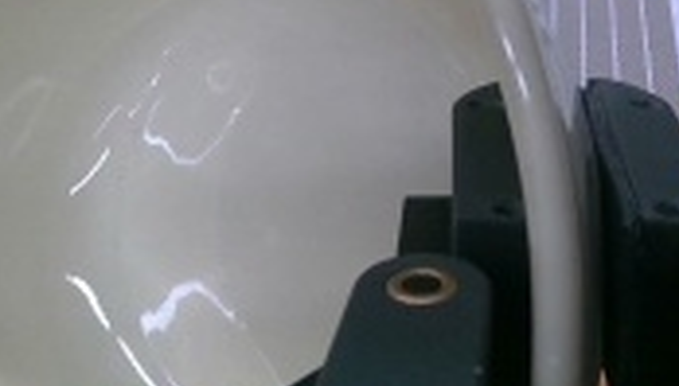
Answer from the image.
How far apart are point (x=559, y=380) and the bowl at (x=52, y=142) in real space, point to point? The distance is about 0.136 m.
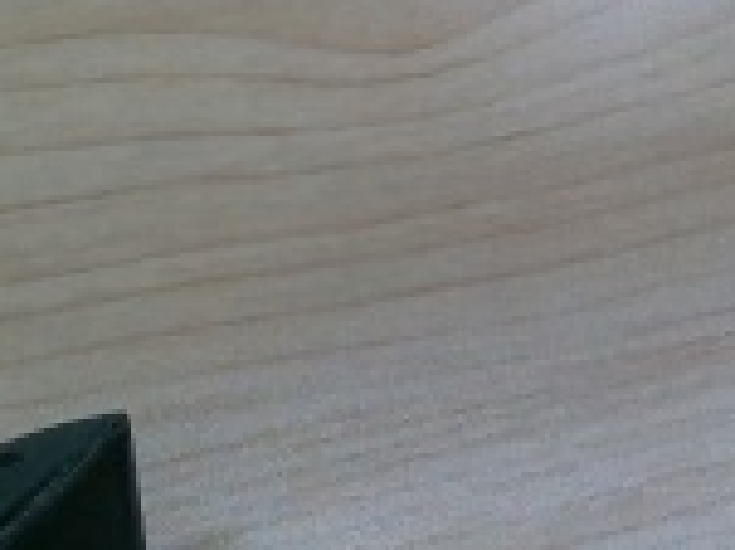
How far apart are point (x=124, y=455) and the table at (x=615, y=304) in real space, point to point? The distance is about 0.055 m.
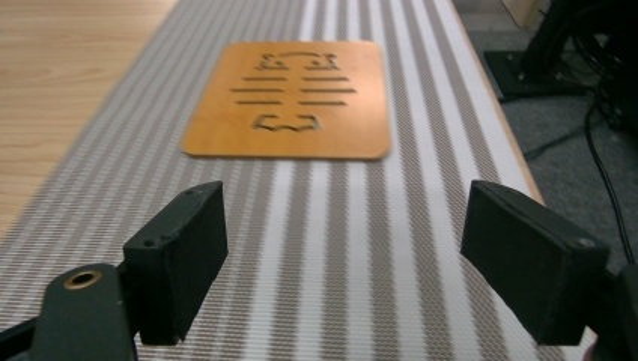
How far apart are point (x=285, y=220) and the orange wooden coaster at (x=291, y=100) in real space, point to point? The distance is about 0.102 m.
